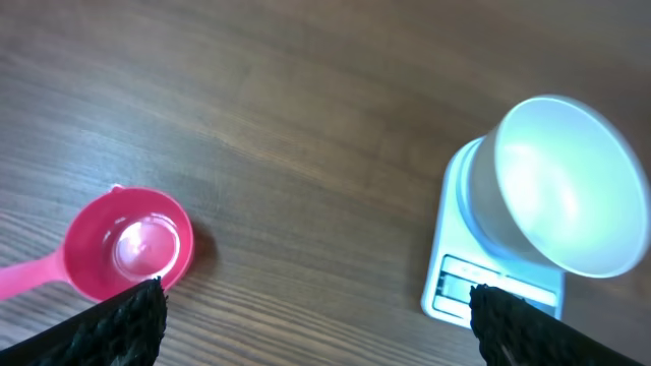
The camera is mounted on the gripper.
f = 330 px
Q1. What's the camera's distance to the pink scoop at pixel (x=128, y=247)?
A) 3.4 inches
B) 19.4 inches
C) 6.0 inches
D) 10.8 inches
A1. D) 10.8 inches

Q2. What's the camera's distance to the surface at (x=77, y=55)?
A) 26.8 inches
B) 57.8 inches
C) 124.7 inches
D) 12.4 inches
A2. D) 12.4 inches

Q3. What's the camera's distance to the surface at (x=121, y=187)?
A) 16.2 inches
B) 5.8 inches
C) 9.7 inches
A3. C) 9.7 inches

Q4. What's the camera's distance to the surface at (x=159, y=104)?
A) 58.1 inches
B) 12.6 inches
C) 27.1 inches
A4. B) 12.6 inches

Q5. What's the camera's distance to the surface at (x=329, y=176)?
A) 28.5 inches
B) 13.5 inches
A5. B) 13.5 inches

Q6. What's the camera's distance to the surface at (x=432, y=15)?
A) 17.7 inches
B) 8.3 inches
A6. A) 17.7 inches

